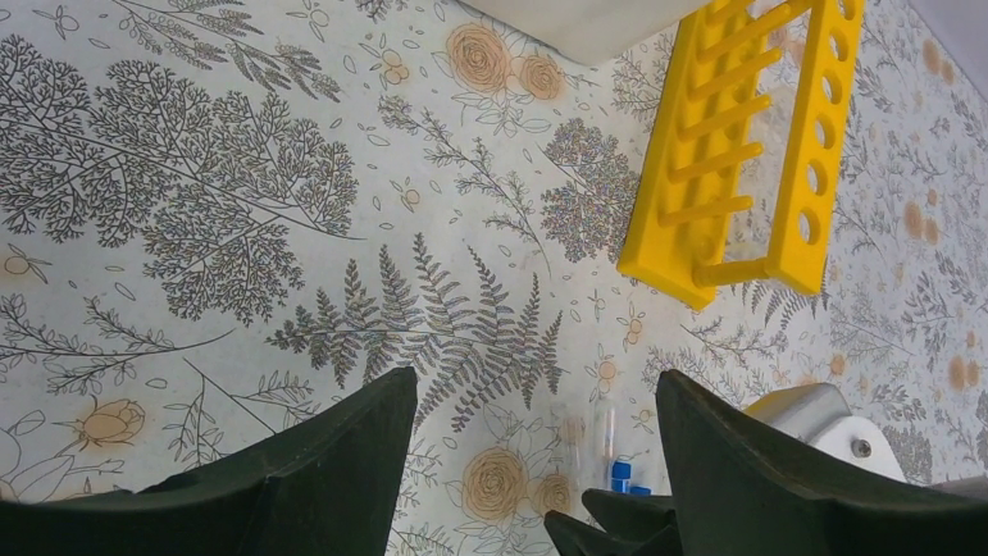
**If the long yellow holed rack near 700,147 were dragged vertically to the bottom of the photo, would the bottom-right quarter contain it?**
yes

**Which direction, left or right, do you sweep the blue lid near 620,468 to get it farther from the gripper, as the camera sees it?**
right

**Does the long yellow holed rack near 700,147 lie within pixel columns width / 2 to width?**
yes

